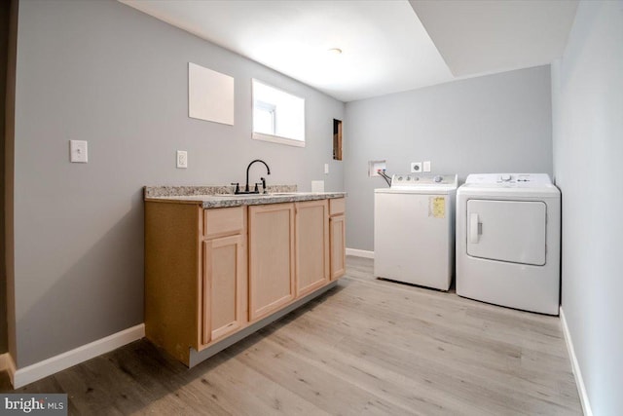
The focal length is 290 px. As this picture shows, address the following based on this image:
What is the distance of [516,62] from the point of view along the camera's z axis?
6.27ft

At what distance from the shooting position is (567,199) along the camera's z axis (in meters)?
1.84

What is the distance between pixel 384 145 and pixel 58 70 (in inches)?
124

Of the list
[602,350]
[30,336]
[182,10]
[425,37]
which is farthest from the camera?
[425,37]

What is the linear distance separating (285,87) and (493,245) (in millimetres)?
2462

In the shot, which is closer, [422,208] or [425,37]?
[425,37]

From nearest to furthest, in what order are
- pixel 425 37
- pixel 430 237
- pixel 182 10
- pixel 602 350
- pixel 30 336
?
pixel 602 350
pixel 30 336
pixel 182 10
pixel 425 37
pixel 430 237

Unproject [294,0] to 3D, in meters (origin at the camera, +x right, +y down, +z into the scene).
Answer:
(-0.10, -1.27, 1.76)

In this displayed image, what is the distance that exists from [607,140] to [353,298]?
6.46 ft

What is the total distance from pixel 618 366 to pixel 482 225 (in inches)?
67.7

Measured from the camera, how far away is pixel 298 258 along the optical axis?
7.15ft

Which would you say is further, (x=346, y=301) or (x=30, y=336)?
(x=346, y=301)

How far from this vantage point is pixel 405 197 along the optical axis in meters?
2.82

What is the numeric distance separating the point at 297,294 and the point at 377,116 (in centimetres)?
261

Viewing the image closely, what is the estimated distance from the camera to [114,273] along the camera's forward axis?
69.6 inches

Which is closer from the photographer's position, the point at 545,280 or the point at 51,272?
the point at 51,272

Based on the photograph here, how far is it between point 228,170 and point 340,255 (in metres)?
1.28

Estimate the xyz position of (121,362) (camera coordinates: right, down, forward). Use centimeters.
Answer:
(-106, 87, 161)

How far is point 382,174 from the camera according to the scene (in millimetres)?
3717

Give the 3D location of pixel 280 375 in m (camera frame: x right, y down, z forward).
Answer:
(-0.16, 0.87, 1.50)

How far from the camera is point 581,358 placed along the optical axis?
1.34m

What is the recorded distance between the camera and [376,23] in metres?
2.02

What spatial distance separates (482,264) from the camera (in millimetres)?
2410
